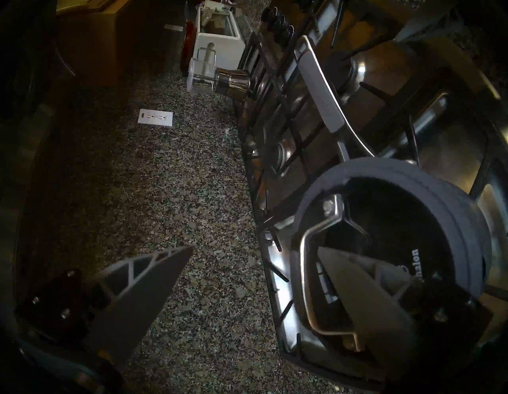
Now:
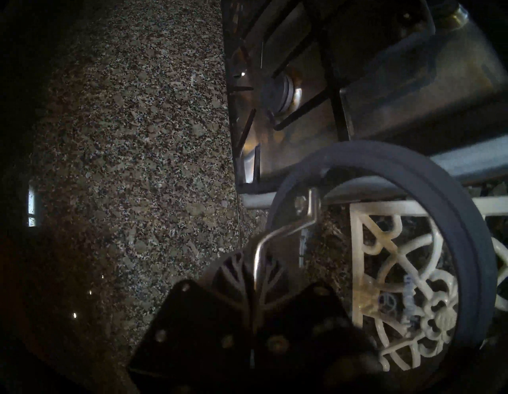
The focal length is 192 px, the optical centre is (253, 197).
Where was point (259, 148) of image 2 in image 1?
[299, 334]
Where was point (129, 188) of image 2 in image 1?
[191, 357]
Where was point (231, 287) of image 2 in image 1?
on the gripper
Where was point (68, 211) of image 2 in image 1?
[145, 378]
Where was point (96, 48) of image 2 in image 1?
[143, 225]
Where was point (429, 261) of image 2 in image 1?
out of view
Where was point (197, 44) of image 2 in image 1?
[229, 207]
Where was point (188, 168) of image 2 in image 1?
[236, 331]
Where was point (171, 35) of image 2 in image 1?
[207, 203]
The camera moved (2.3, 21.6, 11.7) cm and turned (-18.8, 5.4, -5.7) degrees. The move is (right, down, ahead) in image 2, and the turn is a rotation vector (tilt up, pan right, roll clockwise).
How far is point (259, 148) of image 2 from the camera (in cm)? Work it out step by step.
Match in image 1: (299, 334)
Lens distortion: too large to triangulate
Estimated depth: about 29.3 cm
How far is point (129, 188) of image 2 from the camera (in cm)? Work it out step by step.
Match in image 1: (191, 357)
Lens distortion: too large to triangulate
Estimated depth: about 33.4 cm
